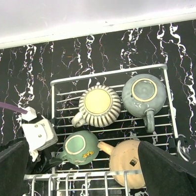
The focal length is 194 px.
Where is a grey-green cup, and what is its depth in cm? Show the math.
Pixel: (143, 93)
Opposite edges: (131, 114), (163, 84)
Apparent span = sqrt((163 - 131)^2 + (114 - 84)^2) = 44 px
Actual span: about 9.3 cm
Distance from the camera = focal length * actual span / apparent span = 194 * 9.3 / 44 = 41.0 cm
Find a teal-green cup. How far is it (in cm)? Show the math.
Pixel: (80, 147)
Opposite edges: (73, 164), (89, 131)
Apparent span = sqrt((89 - 73)^2 + (164 - 131)^2) = 37 px
Actual span: about 8.3 cm
Distance from the camera = focal length * actual span / apparent span = 194 * 8.3 / 37 = 43.5 cm
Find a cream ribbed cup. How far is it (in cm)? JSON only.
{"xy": [99, 103], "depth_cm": 43.5}
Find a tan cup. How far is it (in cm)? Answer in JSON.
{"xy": [127, 160], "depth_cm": 37.9}
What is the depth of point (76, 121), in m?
0.459
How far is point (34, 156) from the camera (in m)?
0.333
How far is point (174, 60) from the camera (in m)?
0.550
